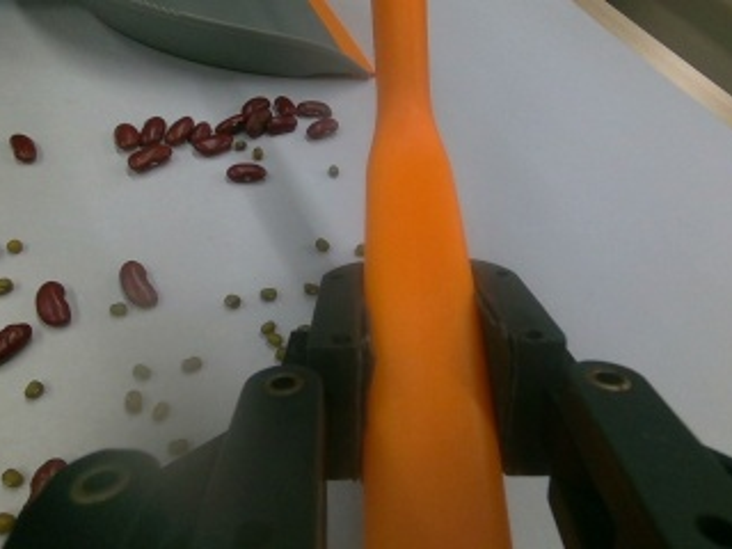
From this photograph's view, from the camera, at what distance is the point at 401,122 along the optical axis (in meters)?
0.102

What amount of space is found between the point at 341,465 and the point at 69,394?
0.318 feet

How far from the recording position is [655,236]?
0.755 ft

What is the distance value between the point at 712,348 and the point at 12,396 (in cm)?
24.0

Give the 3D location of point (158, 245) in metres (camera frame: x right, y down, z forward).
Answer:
(-0.070, -0.010, 0.170)

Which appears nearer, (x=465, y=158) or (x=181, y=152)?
(x=181, y=152)

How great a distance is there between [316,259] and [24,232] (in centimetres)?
9.6

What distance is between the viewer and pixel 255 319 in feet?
0.526

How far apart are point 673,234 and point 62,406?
255 mm

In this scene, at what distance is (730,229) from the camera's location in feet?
0.806

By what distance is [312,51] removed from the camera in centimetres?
23.0

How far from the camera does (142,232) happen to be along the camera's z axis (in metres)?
0.172

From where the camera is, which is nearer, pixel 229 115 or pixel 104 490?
pixel 104 490

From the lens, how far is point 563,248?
21.2 centimetres

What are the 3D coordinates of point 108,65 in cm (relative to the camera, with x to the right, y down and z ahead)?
(-11.5, -9.4, 22.1)

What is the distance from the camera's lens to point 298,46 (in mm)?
225

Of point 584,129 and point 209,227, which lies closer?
point 209,227

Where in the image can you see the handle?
(424, 344)
